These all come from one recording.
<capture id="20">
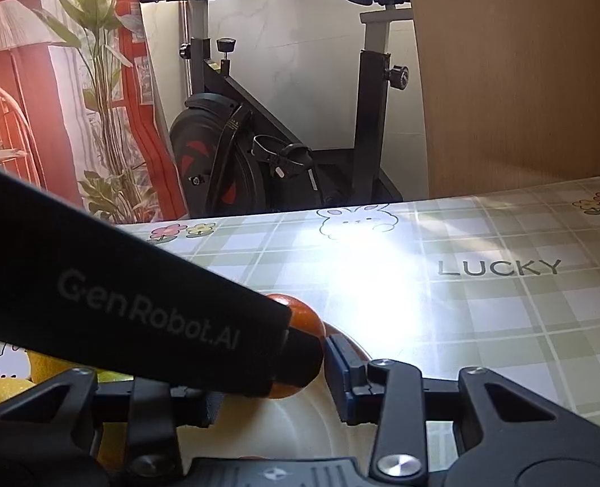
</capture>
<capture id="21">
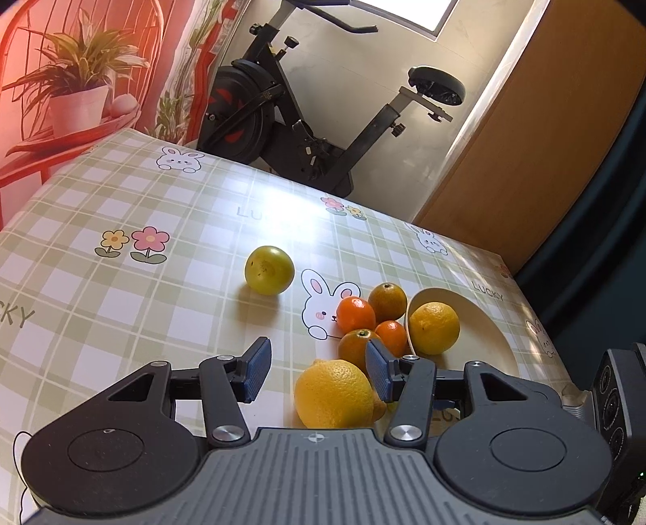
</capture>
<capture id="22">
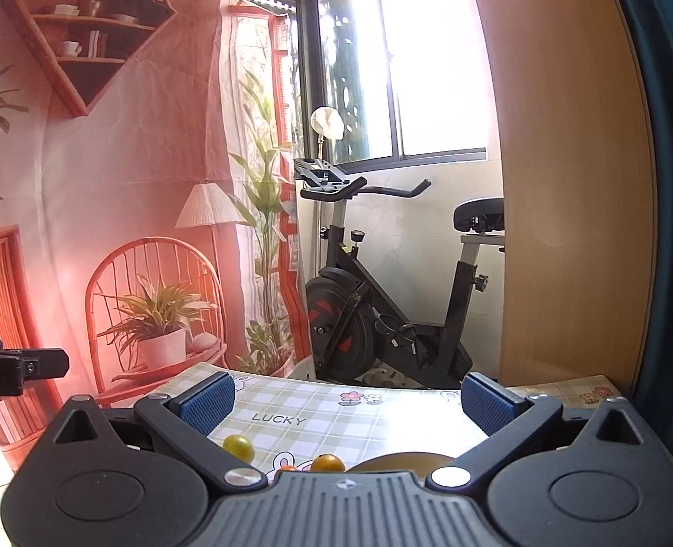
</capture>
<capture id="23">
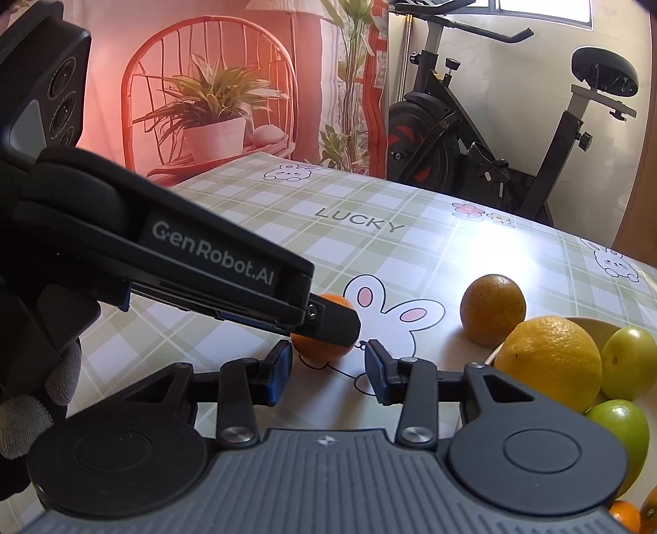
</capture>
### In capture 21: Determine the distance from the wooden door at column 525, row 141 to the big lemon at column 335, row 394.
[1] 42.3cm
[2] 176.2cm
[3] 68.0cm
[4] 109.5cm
[3] 68.0cm

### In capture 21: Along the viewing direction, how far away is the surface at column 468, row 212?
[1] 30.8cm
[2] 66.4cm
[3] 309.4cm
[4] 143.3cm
[2] 66.4cm

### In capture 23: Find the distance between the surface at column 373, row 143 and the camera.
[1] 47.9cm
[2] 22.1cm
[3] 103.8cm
[3] 103.8cm

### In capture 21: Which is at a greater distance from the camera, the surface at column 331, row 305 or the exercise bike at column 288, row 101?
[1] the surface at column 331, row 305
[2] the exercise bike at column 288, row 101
[2] the exercise bike at column 288, row 101

